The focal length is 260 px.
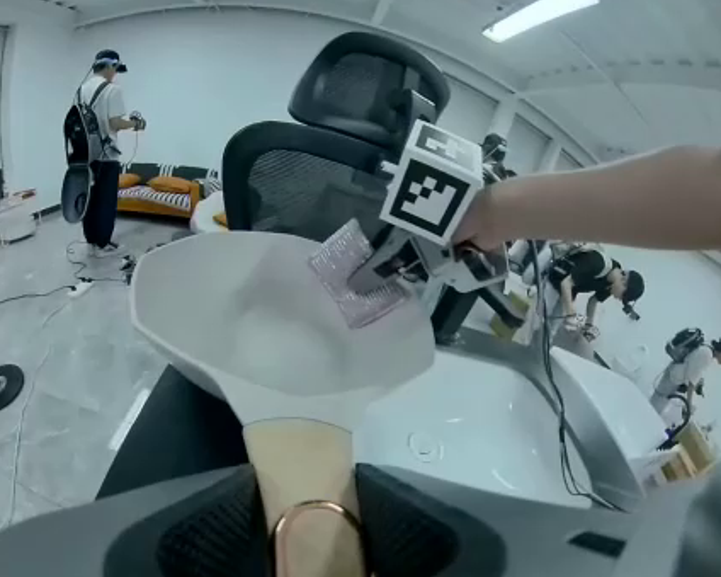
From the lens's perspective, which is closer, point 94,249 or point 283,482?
point 283,482

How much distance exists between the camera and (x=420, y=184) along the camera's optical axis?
0.690 feet

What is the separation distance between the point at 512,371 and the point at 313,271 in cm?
43.5

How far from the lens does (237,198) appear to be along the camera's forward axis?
0.37m

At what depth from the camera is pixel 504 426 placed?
1.145 ft

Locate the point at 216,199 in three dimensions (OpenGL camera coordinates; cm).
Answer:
(-150.7, 102.9, -251.0)

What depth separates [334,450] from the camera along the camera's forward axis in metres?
0.09

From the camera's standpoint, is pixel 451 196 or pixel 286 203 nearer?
pixel 451 196

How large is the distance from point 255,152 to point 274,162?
0.03m

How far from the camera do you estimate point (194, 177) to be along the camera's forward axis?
2.69 m

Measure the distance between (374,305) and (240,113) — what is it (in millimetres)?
3443

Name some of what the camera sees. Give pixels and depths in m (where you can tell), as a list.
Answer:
- pan (272, 327)
- scrubber (337, 261): 0.345 m

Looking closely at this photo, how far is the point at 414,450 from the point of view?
10.34 inches

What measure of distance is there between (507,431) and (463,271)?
26.7 cm

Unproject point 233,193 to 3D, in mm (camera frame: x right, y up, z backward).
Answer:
(-187, 155, -363)

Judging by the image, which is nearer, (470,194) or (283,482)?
(283,482)

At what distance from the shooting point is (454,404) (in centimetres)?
35.1

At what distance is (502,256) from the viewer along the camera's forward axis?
0.894ft
